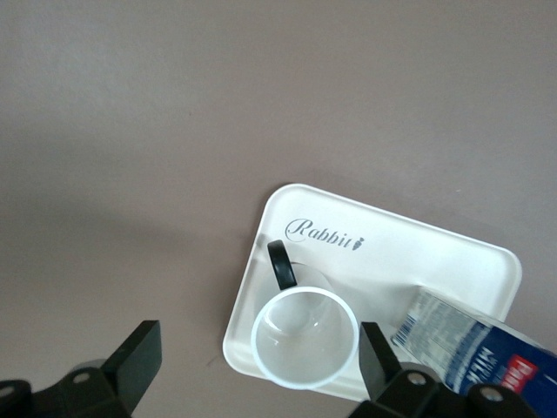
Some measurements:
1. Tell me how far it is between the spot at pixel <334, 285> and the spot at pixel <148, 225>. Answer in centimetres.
About 21.4 centimetres, straight-line.
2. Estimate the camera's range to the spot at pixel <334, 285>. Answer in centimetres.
Maybe 38.3 centimetres.
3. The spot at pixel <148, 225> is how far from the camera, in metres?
It's about 0.355 metres away.
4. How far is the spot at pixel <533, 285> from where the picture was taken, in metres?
About 0.406 metres from the camera.
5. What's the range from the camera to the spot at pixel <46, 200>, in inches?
Approximately 13.4 inches.
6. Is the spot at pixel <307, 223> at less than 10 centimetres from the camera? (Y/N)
N
